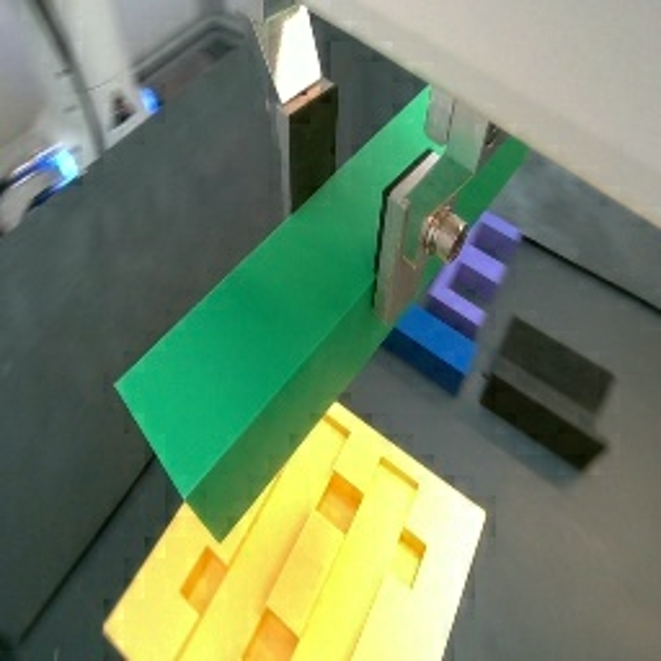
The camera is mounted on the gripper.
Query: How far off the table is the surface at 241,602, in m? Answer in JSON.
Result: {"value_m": 0.044}
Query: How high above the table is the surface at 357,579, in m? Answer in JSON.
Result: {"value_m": 0.043}
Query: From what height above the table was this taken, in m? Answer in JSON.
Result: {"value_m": 0.407}
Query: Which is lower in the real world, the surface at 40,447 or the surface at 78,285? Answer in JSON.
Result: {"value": "surface at 40,447"}
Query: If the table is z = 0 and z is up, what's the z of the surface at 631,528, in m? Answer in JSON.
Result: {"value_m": 0.000}
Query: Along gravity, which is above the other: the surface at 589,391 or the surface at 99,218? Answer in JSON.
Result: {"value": "surface at 99,218"}
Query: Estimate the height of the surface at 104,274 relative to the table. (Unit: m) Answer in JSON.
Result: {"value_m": 0.114}
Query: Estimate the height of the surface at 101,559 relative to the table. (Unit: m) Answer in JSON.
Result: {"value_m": 0.000}
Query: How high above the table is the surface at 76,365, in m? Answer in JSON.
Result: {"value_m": 0.088}
